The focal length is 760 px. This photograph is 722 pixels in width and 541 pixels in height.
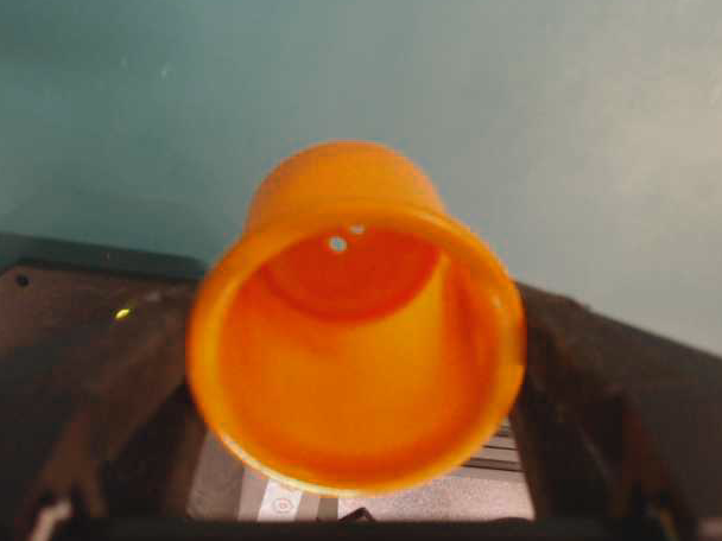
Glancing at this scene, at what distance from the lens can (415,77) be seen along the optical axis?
0.325 meters

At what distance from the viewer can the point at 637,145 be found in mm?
348

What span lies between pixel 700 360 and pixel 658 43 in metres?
0.262

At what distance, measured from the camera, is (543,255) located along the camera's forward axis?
367 millimetres

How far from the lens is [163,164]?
1.085ft

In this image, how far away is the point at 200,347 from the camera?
128 mm

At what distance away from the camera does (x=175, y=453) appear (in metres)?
0.134

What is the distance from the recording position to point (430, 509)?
39.1 cm

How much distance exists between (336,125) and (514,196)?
0.295 feet

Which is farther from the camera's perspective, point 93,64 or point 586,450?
point 93,64

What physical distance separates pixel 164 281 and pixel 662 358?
274mm

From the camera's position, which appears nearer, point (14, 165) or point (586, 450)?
point (586, 450)

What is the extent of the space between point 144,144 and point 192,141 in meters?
0.021

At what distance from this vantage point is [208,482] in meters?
0.329

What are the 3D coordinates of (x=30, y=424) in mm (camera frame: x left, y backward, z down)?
(40, -90, 19)

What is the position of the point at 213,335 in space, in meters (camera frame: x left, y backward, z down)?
(0.025, -0.129, 0.011)

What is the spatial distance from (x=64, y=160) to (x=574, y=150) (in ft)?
0.745

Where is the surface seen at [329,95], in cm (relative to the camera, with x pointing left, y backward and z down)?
(1.4, -32.5, -7.6)

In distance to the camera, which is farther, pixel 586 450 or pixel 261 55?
pixel 261 55

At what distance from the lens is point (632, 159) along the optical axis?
35.0 cm

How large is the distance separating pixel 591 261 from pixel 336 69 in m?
0.156
